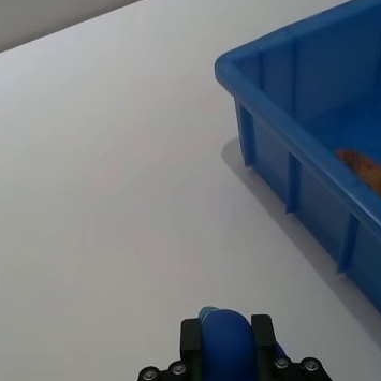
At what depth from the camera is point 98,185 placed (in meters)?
0.27

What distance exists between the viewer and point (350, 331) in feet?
0.62

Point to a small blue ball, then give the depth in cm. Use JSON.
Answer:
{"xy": [230, 361], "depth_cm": 15.9}

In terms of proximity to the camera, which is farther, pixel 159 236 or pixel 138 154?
pixel 138 154

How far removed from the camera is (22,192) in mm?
270

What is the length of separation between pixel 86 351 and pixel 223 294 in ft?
0.23

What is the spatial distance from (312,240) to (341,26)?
12.0cm

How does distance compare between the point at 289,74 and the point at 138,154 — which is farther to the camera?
the point at 138,154

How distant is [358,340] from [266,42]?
0.500 feet

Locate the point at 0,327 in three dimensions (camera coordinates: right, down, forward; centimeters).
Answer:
(-9.3, 6.7, 20.9)

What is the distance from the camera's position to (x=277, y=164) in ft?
0.73

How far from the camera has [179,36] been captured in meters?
0.38

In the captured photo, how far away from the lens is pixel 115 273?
22.1cm

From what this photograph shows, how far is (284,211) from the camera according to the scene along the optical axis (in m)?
0.24

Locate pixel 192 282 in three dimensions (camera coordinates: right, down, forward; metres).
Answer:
(0.001, 0.047, 0.216)

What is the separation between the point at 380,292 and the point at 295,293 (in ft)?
0.13

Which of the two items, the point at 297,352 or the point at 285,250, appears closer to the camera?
the point at 297,352

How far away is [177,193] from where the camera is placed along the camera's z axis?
257 mm
